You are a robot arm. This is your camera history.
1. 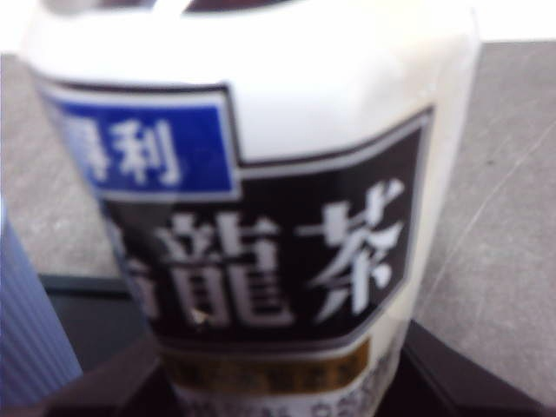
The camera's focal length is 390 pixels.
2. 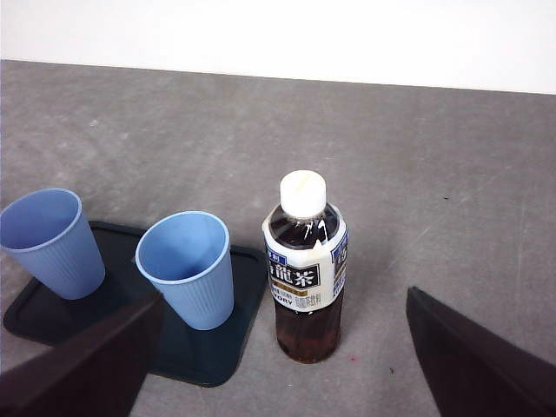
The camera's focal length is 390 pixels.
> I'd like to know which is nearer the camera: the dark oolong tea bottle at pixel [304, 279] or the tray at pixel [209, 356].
the dark oolong tea bottle
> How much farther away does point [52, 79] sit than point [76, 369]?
70.6 centimeters
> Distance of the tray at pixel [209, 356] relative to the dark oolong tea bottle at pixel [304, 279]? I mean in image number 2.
16.6 centimeters
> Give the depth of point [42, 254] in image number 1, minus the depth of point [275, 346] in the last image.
-13.5 centimeters
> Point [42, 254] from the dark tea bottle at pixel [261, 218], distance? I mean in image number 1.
26.1 centimeters
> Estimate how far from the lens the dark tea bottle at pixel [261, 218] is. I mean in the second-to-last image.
4.8 centimeters
